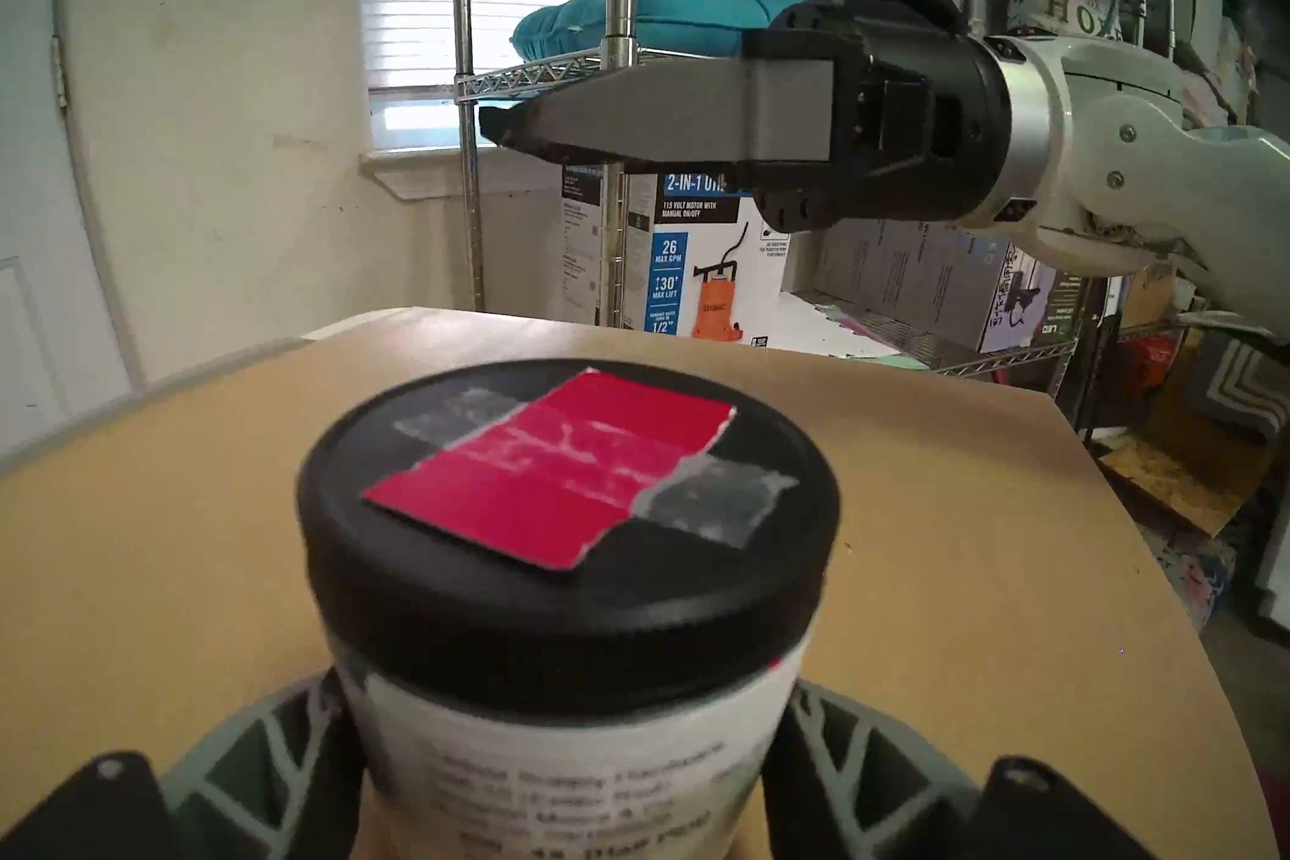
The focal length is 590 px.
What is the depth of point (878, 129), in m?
0.141
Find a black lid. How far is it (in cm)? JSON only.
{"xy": [665, 613], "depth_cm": 5.7}
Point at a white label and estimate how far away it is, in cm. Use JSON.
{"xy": [546, 832], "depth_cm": 7.2}
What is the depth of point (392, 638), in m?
0.061
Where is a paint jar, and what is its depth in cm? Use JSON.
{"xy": [568, 558], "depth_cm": 6.0}
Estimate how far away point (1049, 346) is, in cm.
110.7
